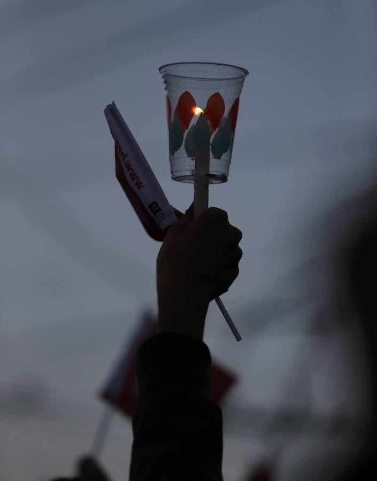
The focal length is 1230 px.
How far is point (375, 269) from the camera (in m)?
0.672
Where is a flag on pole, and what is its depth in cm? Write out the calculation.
Pixel: (128, 377)
Edges: (110, 372), (236, 376)
Apparent span = sqrt((236 - 110)^2 + (376 - 372)^2) = 126 px
Physical span ≈ 22.0 cm
Distance = focal length * physical span / apparent span = 1230 * 22.0 / 126 = 214.8 cm
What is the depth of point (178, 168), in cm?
76.5
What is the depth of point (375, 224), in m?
0.703
